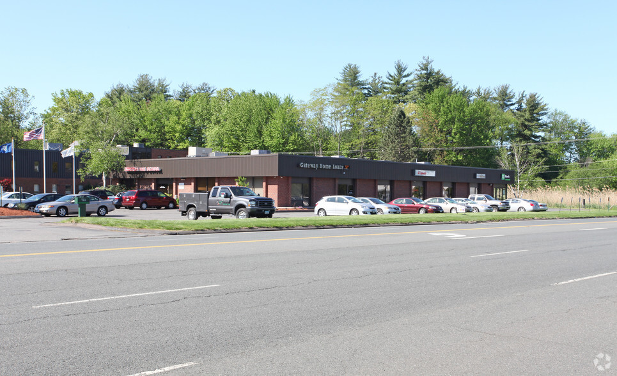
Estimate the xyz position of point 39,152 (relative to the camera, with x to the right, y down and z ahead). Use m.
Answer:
(-32.04, -4.22, 62.53)

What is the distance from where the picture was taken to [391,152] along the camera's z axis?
78375 mm

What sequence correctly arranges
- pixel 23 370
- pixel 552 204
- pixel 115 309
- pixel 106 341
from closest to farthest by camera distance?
pixel 23 370 < pixel 106 341 < pixel 115 309 < pixel 552 204

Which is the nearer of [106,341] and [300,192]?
[106,341]

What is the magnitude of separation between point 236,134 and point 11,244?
6085cm

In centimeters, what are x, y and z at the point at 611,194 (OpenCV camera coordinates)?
(3292, 73, 5706)

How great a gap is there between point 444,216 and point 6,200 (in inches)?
1202

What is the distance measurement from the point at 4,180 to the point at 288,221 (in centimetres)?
4278

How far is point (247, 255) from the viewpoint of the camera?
1330cm

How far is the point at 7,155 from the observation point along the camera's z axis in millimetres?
60406

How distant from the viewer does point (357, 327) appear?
21.8ft

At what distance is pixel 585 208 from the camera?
56250 mm

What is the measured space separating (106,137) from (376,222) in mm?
52432

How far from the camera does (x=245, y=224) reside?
2267cm

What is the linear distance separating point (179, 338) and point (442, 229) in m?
20.2

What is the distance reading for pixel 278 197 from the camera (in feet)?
151

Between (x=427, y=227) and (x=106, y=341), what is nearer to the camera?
(x=106, y=341)

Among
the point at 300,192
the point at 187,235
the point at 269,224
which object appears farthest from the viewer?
the point at 300,192

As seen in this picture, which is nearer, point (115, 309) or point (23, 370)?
point (23, 370)

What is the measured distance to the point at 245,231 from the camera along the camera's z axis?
2175cm

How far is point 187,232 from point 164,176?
35.9 metres

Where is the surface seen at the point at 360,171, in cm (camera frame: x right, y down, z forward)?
(512, -166, 5131)

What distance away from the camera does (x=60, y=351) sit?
548 cm
